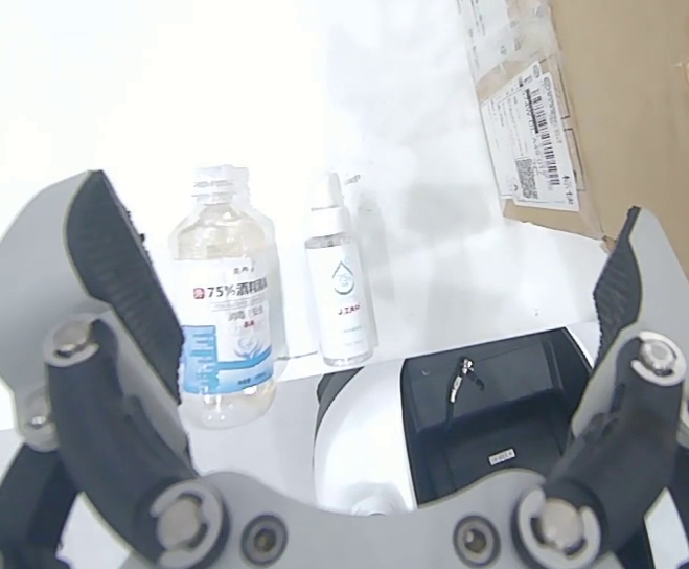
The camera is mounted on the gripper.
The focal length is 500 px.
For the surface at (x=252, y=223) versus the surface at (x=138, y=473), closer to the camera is the surface at (x=138, y=473).
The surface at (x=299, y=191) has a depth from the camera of 15.5 inches.
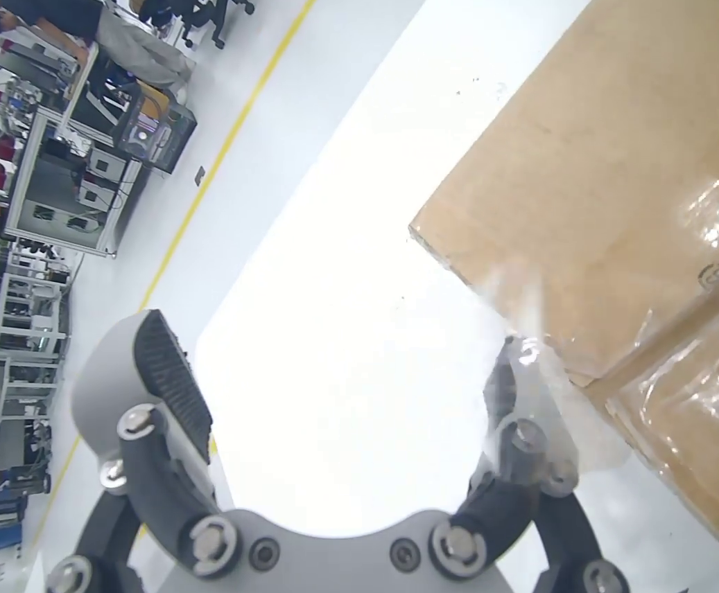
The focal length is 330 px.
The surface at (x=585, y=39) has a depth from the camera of 6.2 inches.
